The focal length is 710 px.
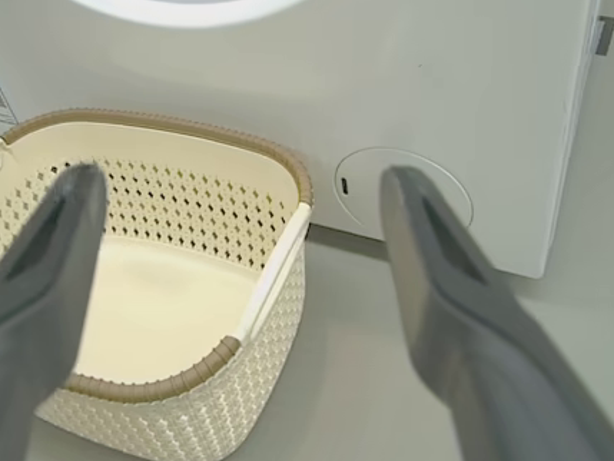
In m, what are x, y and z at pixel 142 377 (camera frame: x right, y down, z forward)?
(-0.132, 0.116, 0.550)

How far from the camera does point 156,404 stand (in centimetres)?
41.2

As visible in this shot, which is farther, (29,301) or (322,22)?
(322,22)

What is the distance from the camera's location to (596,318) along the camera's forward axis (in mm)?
568

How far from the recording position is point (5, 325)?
0.075 metres

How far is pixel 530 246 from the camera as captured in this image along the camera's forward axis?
1.822ft

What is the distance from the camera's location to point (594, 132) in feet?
2.343

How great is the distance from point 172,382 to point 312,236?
281mm

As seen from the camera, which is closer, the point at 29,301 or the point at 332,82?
the point at 29,301

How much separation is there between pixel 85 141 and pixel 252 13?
8.09 inches

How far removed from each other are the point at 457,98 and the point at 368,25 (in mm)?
77

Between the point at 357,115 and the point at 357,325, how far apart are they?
175 mm

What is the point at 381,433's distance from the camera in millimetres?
516

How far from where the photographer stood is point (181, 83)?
559 millimetres

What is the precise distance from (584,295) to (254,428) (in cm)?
28.1

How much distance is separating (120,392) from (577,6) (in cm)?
34.7

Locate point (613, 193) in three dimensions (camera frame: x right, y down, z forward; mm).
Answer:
(272, -35, 664)

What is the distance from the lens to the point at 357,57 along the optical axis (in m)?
0.483

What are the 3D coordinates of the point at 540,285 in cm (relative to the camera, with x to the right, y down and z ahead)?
(18.5, 4.3, 59.5)

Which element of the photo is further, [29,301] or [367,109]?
[367,109]

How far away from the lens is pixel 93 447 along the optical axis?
52.3 cm
